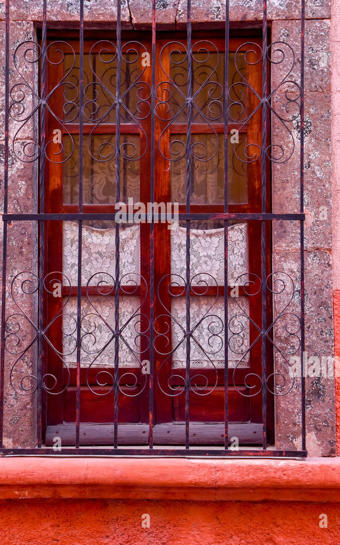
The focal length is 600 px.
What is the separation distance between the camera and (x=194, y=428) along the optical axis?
9.69 feet

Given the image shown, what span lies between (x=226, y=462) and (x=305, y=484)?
354 millimetres

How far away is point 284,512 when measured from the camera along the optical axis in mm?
2814

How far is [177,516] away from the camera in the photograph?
281 cm

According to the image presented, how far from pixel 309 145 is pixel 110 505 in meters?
1.92

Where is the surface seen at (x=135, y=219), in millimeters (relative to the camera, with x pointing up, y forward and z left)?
(249, 2778, 163)

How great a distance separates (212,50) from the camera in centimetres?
293

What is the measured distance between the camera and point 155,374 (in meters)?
2.92

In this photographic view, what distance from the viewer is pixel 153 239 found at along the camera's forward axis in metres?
2.80

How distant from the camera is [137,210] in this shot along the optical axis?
293cm

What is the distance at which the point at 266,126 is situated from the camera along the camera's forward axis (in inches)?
114

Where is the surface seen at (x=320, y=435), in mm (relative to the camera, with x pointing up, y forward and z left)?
(-758, 2861, -701)

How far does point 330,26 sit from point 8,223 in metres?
1.81

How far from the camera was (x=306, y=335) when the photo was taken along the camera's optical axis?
2.86m

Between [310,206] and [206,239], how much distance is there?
0.52m

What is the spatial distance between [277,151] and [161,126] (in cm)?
58

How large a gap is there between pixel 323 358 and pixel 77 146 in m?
1.58

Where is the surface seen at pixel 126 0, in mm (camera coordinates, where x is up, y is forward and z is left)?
(1305, 2806, 210)
